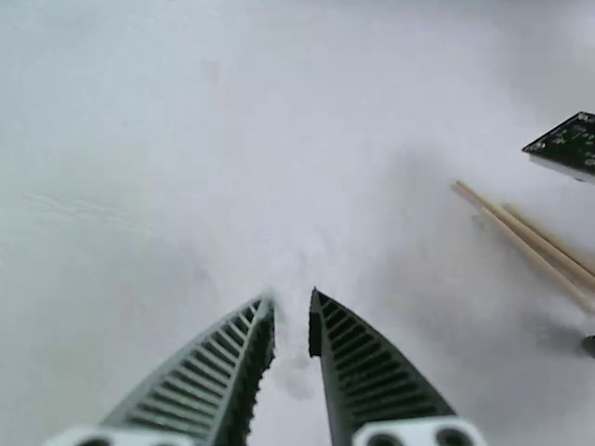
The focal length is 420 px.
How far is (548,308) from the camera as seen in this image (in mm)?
257

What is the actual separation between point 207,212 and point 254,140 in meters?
0.07

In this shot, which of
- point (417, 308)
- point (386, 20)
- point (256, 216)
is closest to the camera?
point (417, 308)

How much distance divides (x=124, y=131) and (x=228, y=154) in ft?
0.31

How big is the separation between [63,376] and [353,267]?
199 mm

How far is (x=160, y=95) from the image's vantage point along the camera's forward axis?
1.200 feet

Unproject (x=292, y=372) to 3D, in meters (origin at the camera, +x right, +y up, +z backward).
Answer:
(-0.004, -0.091, -0.256)

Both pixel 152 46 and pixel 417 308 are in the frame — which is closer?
pixel 417 308

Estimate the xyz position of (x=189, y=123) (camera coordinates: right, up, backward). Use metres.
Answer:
(-0.091, 0.084, -0.349)

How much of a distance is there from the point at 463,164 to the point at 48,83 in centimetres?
36.9

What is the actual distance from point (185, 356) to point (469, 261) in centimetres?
22.3

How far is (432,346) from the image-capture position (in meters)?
0.26

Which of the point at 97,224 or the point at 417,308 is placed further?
the point at 97,224

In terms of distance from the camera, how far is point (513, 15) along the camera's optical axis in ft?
1.20

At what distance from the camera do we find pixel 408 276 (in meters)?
0.28

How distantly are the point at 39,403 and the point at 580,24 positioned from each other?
49.8 cm

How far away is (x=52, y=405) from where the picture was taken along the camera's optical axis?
0.857ft

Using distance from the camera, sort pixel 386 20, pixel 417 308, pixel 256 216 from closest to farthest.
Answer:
pixel 417 308
pixel 256 216
pixel 386 20

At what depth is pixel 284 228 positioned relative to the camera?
0.30 metres

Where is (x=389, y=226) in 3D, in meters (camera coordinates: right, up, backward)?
(0.063, -0.002, -0.291)

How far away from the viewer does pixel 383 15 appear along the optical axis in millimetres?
380

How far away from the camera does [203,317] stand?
276mm
